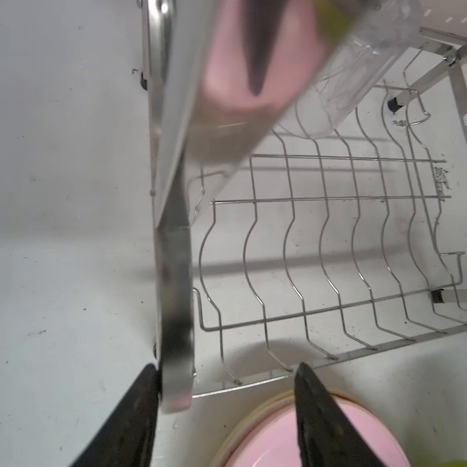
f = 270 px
* **finger alignment to the pink plate located at (269, 447):** Right: 3.3 centimetres, down: 14.1 centimetres
* **the dish rack located at (333, 235) left or right of hand:** Right
* **the pink plate located at (269, 447) forward separation from the fingertips along the approach axis:** 4.6 centimetres
